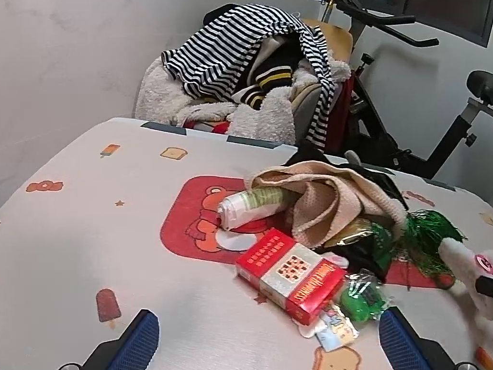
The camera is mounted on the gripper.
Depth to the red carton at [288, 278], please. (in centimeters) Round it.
I'd say 25 cm.
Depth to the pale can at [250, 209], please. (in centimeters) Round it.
I'd say 33 cm.
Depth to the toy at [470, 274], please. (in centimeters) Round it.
I'd say 26 cm.
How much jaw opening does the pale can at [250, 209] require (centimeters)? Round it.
About 4 cm, judging by the image.
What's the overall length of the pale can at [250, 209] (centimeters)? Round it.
9 cm.
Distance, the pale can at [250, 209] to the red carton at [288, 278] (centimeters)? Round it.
Straight line: 10 cm.
